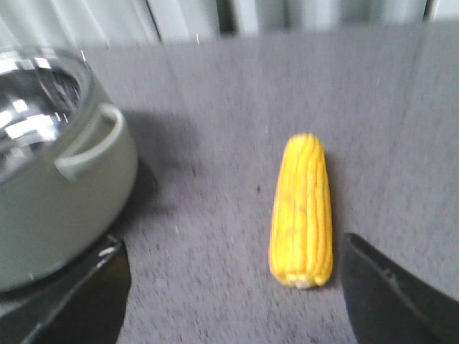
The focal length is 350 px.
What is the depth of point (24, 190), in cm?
26.2
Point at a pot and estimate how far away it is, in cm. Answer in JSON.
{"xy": [69, 154], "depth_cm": 27.8}
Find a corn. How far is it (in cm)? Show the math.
Pixel: (300, 246)
Opposite edges: (273, 211), (330, 211)
Span in pixels = 330 − 273 = 57 px
Actual span ≈ 4.9 cm
Depth = focal length × actual span / span in pixels = 350 × 4.9 / 57 = 30.1 cm
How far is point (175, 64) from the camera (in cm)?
57.4
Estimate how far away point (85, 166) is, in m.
0.28
